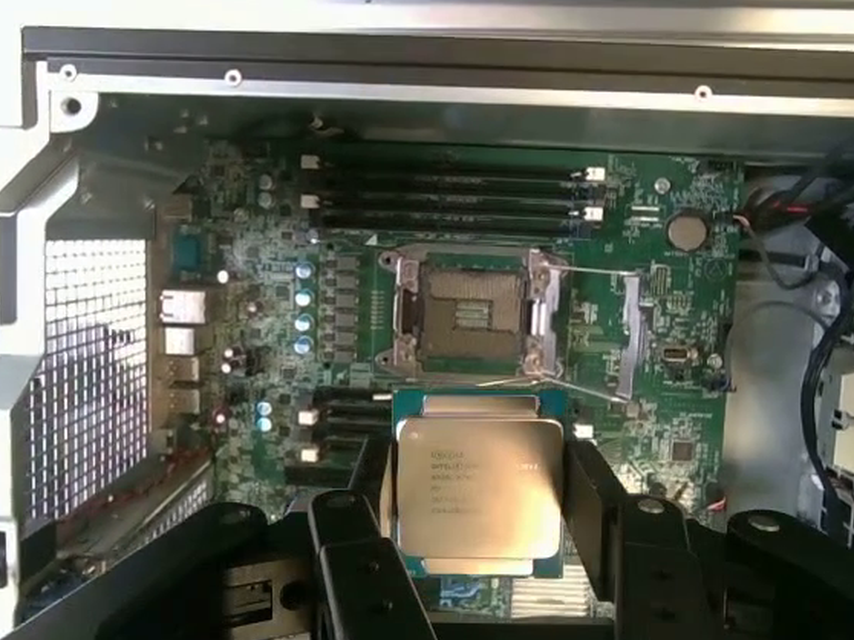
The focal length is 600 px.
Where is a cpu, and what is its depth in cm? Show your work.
Pixel: (479, 486)
Opposite edges: (476, 575), (478, 393)
Size in pixels = sqrt((478 - 476)^2 + (575 - 393)^2) = 182 px
True size ≈ 4.2 cm
Depth = focal length * true size / size in pixels = 600 * 4.2 / 182 = 13.8 cm
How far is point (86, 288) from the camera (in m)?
0.249
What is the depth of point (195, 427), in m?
0.334
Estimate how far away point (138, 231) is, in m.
0.292
